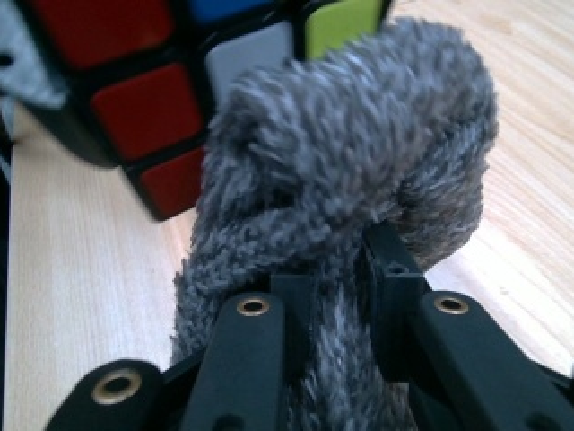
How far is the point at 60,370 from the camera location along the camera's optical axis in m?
0.18

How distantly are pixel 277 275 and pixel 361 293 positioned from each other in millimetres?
19

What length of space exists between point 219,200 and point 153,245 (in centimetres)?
15.2

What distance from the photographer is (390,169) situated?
82mm

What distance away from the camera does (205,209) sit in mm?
84

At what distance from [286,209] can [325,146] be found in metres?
0.01

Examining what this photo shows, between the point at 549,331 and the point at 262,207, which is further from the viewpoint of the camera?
the point at 549,331

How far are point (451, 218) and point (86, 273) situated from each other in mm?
187

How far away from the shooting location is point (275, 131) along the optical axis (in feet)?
0.24

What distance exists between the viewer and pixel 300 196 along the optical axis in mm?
77

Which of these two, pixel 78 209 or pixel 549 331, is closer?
pixel 549 331

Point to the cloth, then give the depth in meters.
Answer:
(339, 153), 0.075 meters

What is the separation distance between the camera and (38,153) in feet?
0.88

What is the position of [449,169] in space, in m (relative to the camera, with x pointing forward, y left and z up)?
(0.092, -0.039, 0.011)

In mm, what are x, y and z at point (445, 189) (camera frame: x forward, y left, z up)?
(95, -39, 6)

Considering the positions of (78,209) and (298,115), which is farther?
(78,209)

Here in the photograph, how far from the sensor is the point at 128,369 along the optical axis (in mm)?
61

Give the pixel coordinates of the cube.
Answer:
[140,99]

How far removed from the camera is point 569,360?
0.567 feet
